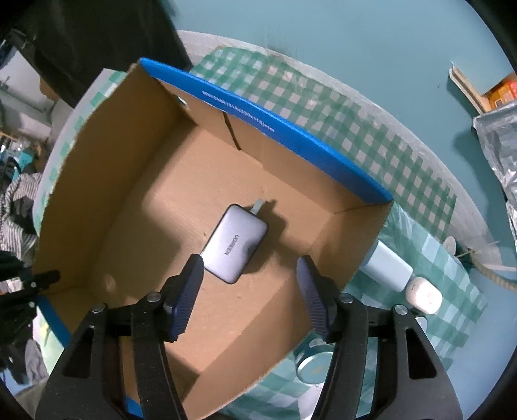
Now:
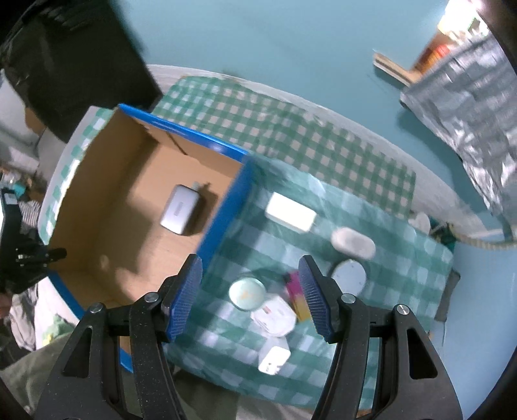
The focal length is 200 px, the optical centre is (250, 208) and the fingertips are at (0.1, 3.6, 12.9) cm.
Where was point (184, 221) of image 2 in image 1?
[239, 264]
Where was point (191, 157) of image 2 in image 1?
[249, 156]
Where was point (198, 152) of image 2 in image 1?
[263, 150]
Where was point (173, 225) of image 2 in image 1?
[222, 269]
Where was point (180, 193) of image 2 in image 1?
[234, 219]
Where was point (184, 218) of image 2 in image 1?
[238, 259]
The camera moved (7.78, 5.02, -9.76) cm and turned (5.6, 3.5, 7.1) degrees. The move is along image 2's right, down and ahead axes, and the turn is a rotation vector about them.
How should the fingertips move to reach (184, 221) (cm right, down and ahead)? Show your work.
Match in image 1: (239, 264)
Lens distortion: small
Corrected for the turn = (239, 264) rotated by (-5.6, -3.5, -7.1) degrees = (235, 288)
Shift in y = 288 - 221 = 67 px
Pixels from centre = 288 - 208 = 80 px
Depth = (focal length × move down - pixels from centre × move ahead) / shift = (200 × 5.02 - 80 × (-9.76)) / 67 = (1004 - (-780.8)) / 67 = 1784.8 / 67 = 26.6 cm
Right of the camera ≈ -9.1 cm
Down from the camera ≈ 1.8 cm
From the fingertips = (right, down, depth) - fingertips = (-9.1, 1.8, 26.6) - (0.1, 3.6, 12.9) = (-9.2, -1.8, 13.7) cm
Between the fingers? no
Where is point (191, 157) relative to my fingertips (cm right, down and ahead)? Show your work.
Match in image 1: (249, 156)
Lens distortion: too large to triangulate
Depth by eye ≈ 31.9 cm
Right of the camera ≈ -9.9 cm
Down from the camera ≈ -8.6 cm
From the fingertips = (right, down, depth) - fingertips = (-9.9, -8.6, 31.9) - (0.1, 3.6, 12.9) = (-10.0, -12.2, 19.0) cm
Between the fingers? no
